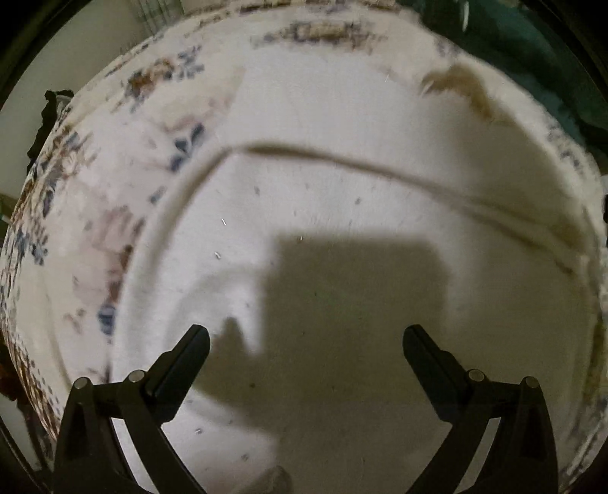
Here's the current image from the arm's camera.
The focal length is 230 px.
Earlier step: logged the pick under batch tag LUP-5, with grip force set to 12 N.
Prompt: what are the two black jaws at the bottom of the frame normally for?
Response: They're for grasping and holding objects.

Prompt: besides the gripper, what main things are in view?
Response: pale cloth, floral fabric, dark green fabric

Prompt: In this picture, how far from the camera is the small cream knit garment at (342,236), in cm? Digits only.
Response: 14.5

Prompt: How far does the camera sit from the spot at pixel (373,338), in cm? Digits only.
Response: 12.7

Prompt: So is the spot at pixel (487,157) further from the camera than 7.2 centimetres, would you say? Reply YES or NO.
Response: YES

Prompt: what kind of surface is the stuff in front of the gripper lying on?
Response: floral-patterned fabric

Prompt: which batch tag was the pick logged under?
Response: The pick was logged under batch tag LUP-5.

